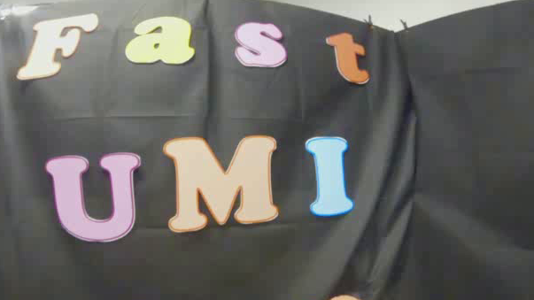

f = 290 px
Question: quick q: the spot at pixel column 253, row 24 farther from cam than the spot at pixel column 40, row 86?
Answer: yep

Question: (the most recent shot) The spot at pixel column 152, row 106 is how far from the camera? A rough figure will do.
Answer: roughly 34in

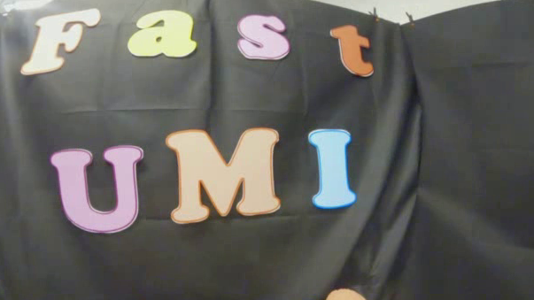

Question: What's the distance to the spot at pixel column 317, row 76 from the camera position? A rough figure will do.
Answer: roughly 40in

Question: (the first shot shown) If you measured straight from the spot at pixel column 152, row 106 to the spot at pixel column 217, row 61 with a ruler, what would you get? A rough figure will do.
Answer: roughly 11in

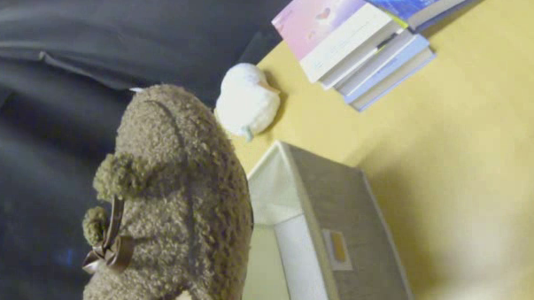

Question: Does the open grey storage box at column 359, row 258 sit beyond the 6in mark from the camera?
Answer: yep

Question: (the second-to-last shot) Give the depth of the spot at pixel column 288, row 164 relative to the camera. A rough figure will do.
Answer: roughly 38in

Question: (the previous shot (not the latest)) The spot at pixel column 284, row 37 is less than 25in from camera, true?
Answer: nope

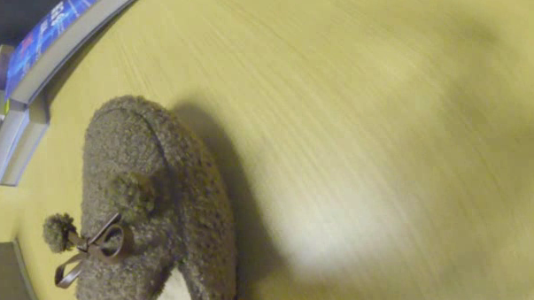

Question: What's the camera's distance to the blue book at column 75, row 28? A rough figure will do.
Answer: roughly 11in

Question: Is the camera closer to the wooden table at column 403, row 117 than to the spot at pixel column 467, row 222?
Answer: nope

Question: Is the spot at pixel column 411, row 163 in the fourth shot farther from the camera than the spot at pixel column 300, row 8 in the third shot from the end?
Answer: nope

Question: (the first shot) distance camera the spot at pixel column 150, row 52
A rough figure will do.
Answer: roughly 34in

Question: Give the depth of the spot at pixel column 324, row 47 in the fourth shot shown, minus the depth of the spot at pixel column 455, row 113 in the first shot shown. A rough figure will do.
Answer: -28in

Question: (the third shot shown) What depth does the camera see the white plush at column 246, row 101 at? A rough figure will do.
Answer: roughly 22in

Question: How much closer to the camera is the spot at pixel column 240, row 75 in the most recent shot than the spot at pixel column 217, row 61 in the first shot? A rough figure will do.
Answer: 29in

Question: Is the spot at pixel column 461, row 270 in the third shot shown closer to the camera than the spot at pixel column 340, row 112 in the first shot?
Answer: yep

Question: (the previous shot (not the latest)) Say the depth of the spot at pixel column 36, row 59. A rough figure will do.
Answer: roughly 25in

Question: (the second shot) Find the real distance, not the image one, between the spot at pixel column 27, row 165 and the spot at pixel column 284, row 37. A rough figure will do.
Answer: roughly 41in

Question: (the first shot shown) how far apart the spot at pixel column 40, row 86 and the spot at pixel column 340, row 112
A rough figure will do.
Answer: roughly 42in

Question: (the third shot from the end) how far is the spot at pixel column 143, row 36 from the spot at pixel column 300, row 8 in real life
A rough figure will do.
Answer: roughly 24in

